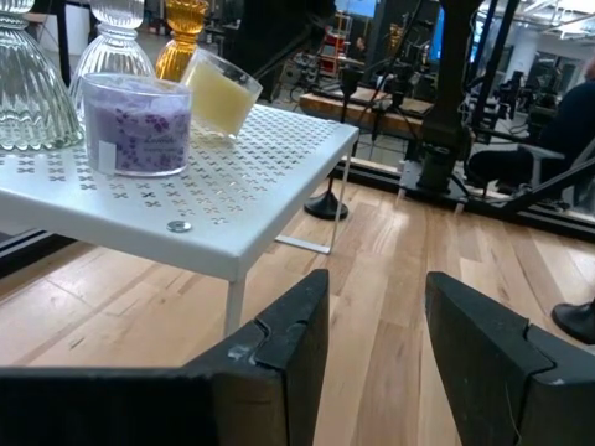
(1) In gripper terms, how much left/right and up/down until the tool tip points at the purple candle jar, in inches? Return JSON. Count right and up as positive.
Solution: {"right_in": -4.7, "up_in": 1.7}
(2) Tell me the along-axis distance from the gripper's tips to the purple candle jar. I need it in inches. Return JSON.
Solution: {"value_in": 4.6}
